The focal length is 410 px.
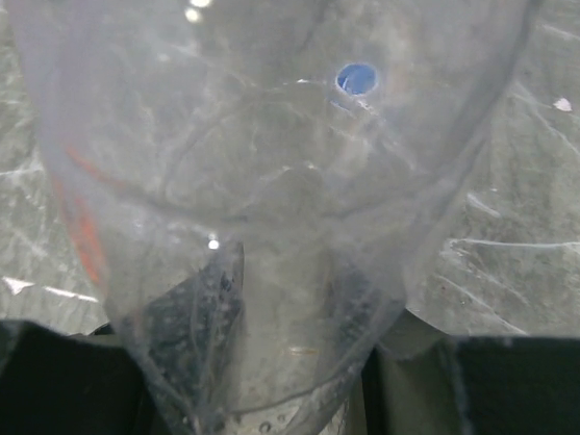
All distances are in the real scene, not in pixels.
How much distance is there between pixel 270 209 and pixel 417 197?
0.301ft

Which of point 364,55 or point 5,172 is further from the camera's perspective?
point 5,172

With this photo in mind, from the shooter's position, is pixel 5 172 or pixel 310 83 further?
pixel 5 172

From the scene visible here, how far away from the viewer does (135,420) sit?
0.067 meters

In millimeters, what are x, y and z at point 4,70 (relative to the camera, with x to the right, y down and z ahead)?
(-246, -128, 356)

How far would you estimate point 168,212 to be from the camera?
0.278 meters

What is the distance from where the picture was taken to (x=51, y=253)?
0.297 m

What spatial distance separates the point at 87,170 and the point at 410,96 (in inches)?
9.21

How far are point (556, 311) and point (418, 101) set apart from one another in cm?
14.7

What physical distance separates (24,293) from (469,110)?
0.327m

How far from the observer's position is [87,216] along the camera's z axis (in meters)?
0.293

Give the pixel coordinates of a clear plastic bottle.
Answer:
(277, 165)

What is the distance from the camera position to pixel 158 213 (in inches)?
10.99

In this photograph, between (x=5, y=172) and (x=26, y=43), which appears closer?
(x=5, y=172)

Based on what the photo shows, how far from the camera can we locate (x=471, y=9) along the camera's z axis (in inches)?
10.31

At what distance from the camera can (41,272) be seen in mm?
295

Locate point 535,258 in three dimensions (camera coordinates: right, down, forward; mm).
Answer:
(138, 23, 223)

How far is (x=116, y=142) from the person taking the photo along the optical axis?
30.2 cm
